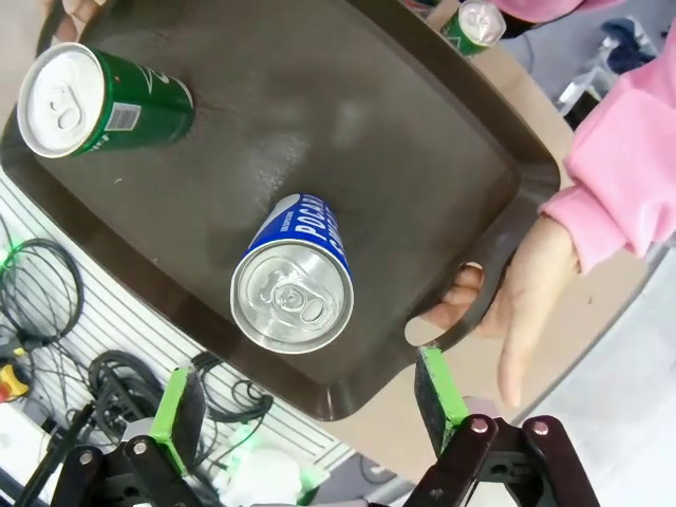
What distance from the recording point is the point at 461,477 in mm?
76

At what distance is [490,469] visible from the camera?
0.292 ft

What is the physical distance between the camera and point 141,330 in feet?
2.23

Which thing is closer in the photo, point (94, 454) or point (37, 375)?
point (94, 454)

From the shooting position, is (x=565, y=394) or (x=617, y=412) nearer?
(x=617, y=412)

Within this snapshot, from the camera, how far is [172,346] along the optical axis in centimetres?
69.2

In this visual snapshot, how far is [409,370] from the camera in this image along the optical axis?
56.1 cm

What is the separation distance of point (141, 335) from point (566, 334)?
78.4cm

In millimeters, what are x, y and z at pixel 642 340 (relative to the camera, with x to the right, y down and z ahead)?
(1450, 374, 1394)

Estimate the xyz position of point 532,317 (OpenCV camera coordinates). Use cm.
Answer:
(13.4, 3.8, 24.0)

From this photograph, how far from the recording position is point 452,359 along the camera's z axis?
0.56 metres

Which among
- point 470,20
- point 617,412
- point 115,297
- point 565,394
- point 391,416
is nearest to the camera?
point 470,20

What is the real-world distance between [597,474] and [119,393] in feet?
4.95

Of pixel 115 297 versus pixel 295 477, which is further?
pixel 295 477

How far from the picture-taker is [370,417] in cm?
58.2

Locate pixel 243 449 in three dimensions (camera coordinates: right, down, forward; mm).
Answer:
(-202, 398, 735)

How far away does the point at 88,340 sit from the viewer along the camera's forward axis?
68.0 centimetres

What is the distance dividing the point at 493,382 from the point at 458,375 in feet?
0.23

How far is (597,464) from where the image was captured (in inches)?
44.27

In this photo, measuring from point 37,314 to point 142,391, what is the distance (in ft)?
0.98

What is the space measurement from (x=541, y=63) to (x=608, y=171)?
1.41 meters

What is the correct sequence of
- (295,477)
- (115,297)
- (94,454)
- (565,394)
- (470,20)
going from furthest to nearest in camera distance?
(565,394) > (295,477) > (115,297) > (470,20) > (94,454)

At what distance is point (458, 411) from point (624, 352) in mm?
1938
